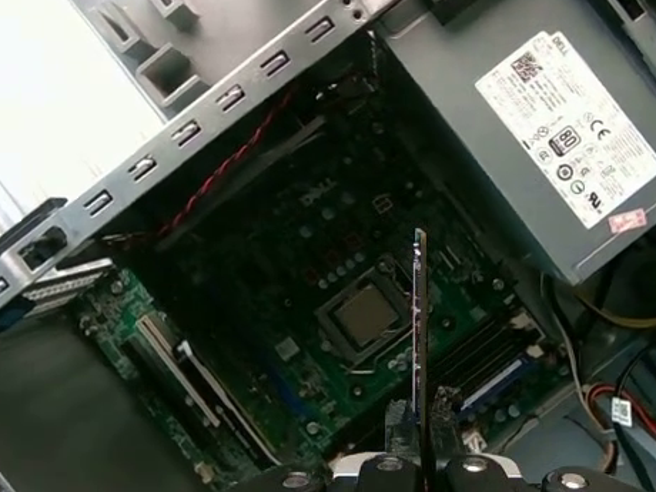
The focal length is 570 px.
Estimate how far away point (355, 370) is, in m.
0.38
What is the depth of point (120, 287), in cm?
37.5
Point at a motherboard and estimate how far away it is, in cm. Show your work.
Pixel: (280, 358)
Edge pixels: (185, 452), (472, 222)
Size in the image = √((472 - 185)² + (452 - 222)²) = 368 px
Physical size ≈ 24.6 cm
Depth = focal length × physical size / size in the image = 570 × 24.6 / 368 = 38.1 cm
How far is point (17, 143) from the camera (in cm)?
39.0
